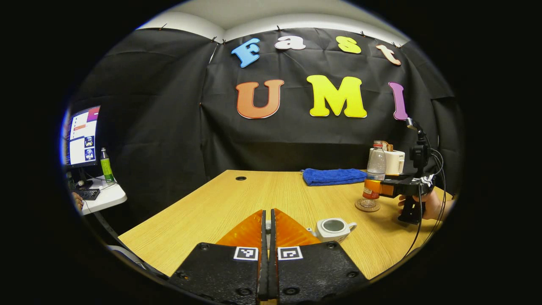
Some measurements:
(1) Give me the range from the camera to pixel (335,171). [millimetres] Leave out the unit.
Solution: 600
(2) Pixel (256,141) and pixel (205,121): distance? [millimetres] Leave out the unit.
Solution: 390
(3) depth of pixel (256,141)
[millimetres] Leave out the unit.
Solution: 753
